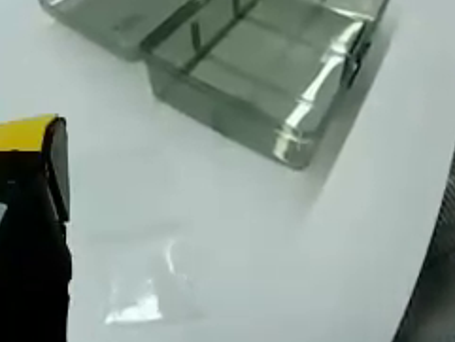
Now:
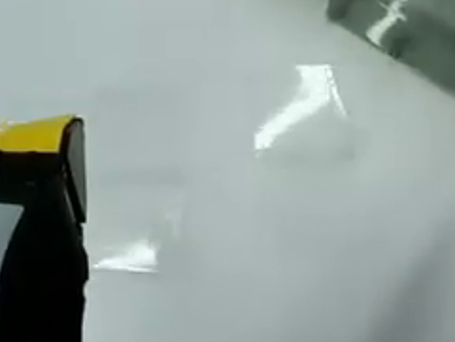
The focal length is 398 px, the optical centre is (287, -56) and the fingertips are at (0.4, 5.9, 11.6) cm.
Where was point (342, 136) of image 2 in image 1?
[162, 221]
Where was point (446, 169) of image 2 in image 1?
[277, 246]
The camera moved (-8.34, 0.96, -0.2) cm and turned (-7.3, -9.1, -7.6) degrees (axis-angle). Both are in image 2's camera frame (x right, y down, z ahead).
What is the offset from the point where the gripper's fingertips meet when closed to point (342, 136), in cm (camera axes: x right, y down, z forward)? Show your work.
Match in image 1: (162, 221)
Lens distortion: too large to triangulate
Estimated depth ~ 19.4 cm
Right of the camera ~ 2.9 cm
Down from the camera ~ 10.3 cm
From the fingertips = (right, down, depth) - fingertips = (2.9, 10.3, 19.4) - (0.4, 5.9, 11.6) = (2.5, 4.4, 7.8) cm
Is that point where the fingertips would close? no
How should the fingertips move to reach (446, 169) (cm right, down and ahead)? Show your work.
Match in image 1: (277, 246)
Lens distortion: too large to triangulate
Estimated depth ~ 17.9 cm
Right of the camera ~ 8.6 cm
Down from the camera ~ 12.2 cm
From the fingertips = (right, down, depth) - fingertips = (8.6, 12.2, 17.9) - (0.4, 5.9, 11.6) = (8.2, 6.3, 6.3) cm
Is that point where the fingertips would close? no
